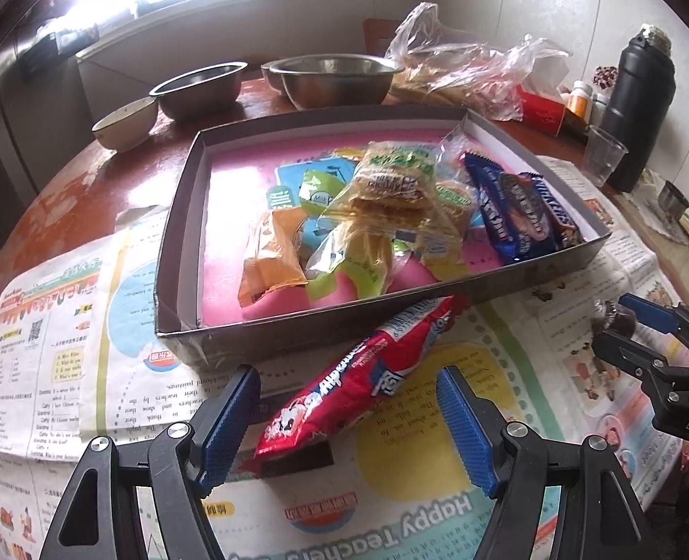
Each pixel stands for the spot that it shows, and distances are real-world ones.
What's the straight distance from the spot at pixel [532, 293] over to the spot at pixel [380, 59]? 0.383 m
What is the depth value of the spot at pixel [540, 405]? 0.125 m
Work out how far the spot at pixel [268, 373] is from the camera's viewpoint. 0.140 m
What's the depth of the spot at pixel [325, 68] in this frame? 0.368 m
